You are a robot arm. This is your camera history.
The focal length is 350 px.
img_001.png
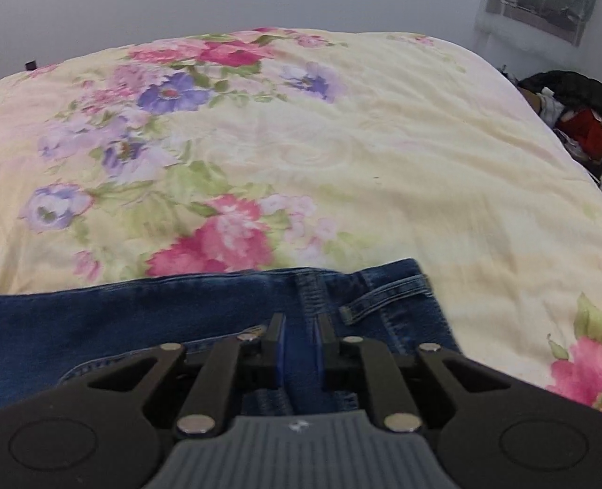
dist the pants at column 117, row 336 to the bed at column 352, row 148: 10.0 in
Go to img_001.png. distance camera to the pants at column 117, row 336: 7.6 in
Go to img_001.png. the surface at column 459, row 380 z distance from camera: 2.9 in
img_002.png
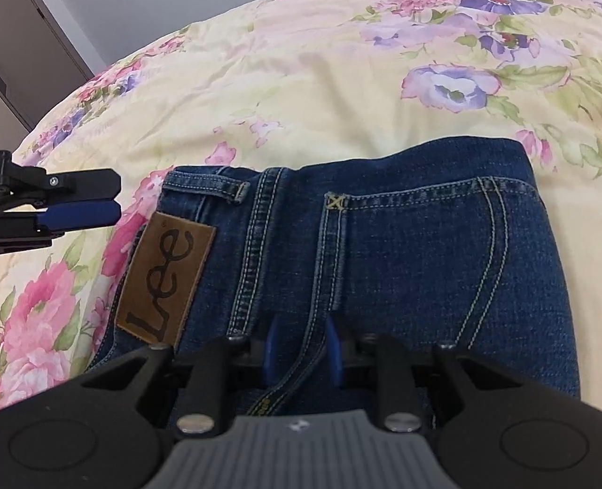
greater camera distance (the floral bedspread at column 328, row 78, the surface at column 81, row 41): the surface at column 81, row 41
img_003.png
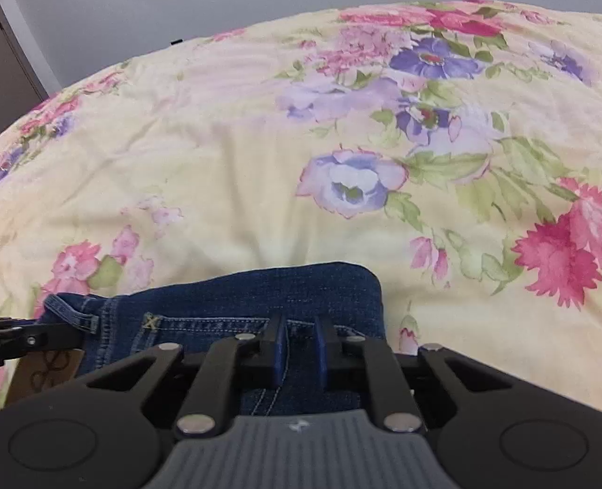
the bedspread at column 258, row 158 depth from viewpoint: 11.6 in
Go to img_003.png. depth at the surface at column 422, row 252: 8.1 in
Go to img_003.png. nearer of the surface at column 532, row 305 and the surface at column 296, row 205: the surface at column 532, row 305
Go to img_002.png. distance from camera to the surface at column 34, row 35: 67.1 in
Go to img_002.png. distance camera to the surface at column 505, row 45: 9.2 in
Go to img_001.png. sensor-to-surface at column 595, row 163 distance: 52.5 in
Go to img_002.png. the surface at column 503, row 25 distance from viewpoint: 10.2 in
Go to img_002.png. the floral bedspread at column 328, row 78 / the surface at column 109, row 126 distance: 14.6 in
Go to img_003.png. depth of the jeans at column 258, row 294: 6.4 in
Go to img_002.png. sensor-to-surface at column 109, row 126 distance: 18.5 in
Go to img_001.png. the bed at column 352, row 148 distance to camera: 12.6 in
